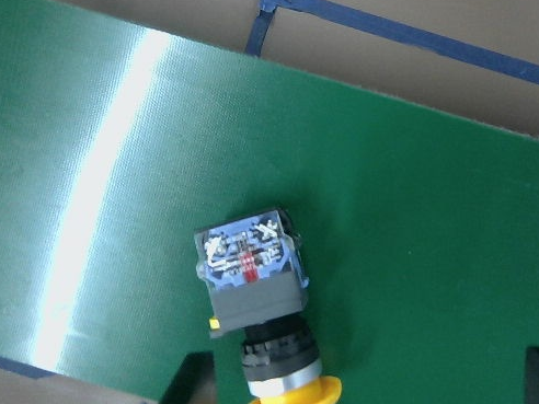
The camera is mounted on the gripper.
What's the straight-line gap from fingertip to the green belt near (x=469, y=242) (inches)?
Around 3.0 inches to the green belt near (x=469, y=242).
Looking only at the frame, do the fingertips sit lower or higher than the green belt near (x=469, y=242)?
In the frame, the fingertips appear lower than the green belt near (x=469, y=242).
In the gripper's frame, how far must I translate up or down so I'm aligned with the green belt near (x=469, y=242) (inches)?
Shift 1.0 inches up.
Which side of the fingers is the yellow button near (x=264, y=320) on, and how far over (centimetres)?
Just about 3.7 centimetres to the left.
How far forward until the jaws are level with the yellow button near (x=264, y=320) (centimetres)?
That'd be 3.3 centimetres.
